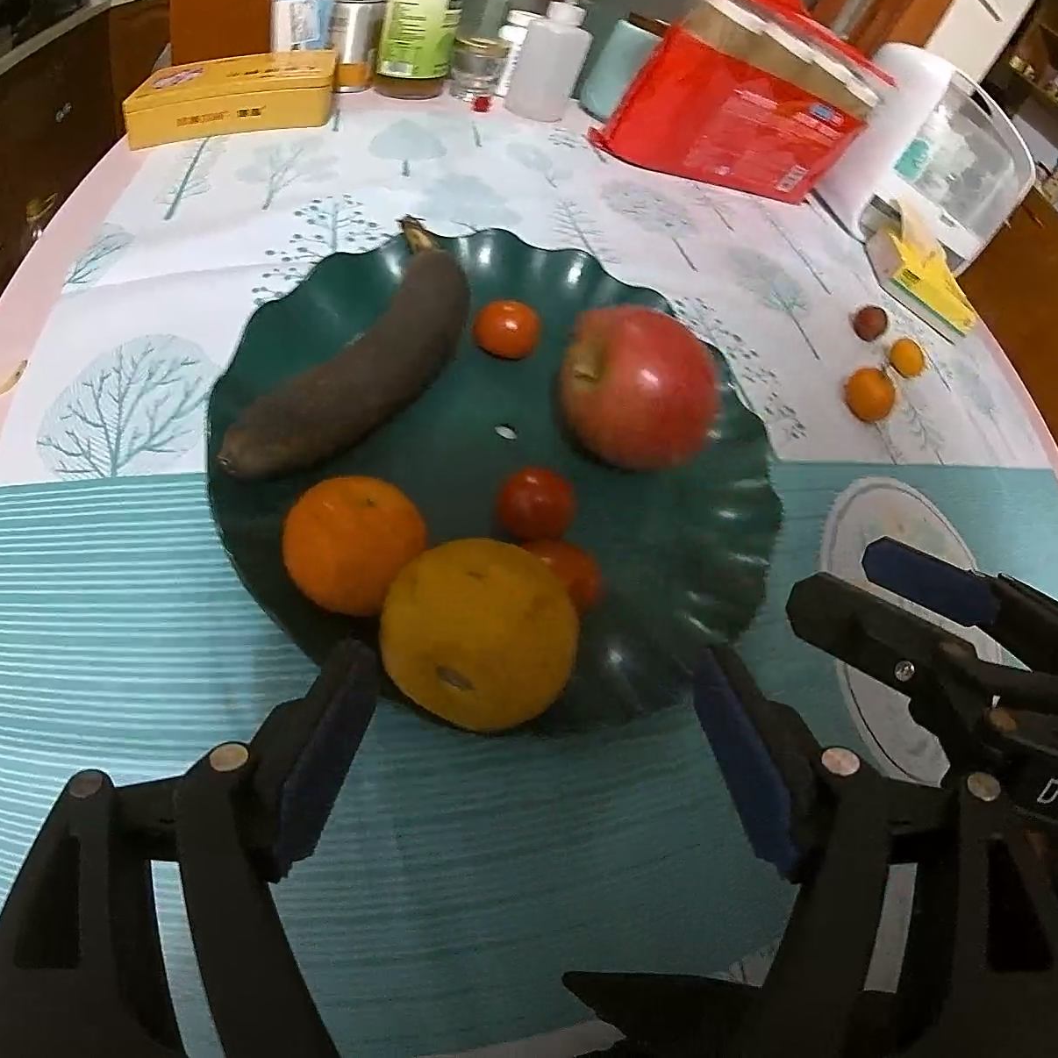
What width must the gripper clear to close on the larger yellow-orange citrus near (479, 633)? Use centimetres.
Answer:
5
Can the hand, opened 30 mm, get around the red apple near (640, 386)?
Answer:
Nope.
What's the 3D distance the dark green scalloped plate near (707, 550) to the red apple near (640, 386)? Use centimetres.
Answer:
8
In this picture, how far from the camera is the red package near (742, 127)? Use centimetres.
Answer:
37
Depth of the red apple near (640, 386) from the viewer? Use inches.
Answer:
7
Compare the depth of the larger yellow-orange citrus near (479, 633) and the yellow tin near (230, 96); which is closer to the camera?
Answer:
larger yellow-orange citrus
